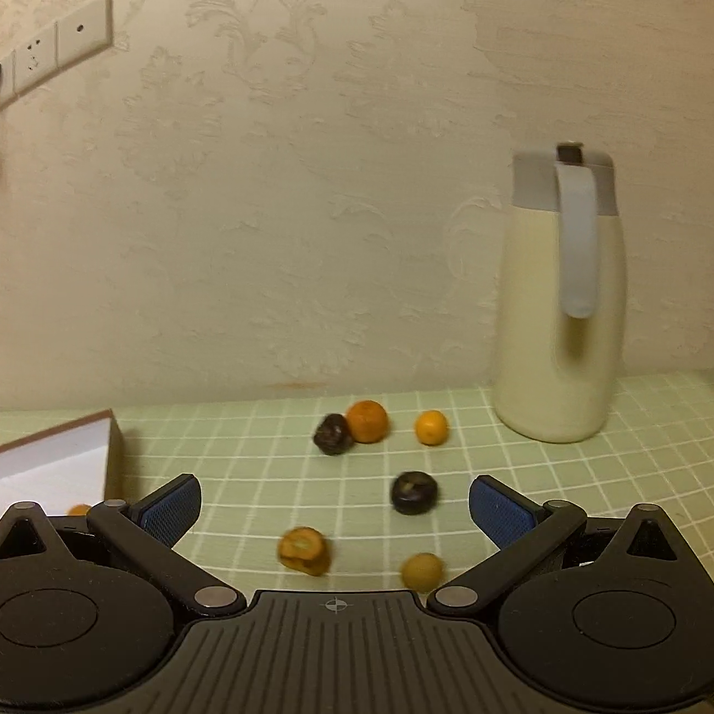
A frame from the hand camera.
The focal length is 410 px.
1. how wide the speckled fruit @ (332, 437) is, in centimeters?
3.6 centimeters
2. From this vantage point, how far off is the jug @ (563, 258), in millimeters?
248 millimeters
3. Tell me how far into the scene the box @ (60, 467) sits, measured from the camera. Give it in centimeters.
41.2 centimeters
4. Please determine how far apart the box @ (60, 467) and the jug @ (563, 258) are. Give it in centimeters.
55.3 centimeters
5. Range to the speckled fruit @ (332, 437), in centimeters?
38.7 centimeters
